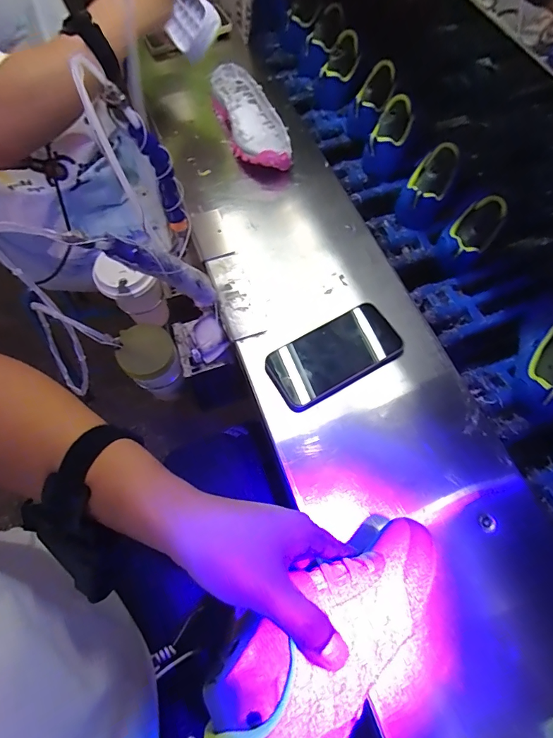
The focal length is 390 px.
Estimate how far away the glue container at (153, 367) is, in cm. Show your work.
Endpoints: (156, 325), (156, 398)
Actual size ≈ 10.3 cm
Size in the image = 398 - 325 = 73 px
Distance from the camera = focal length × actual size / size in the image = 390 × 10.3 / 73 = 55.0 cm
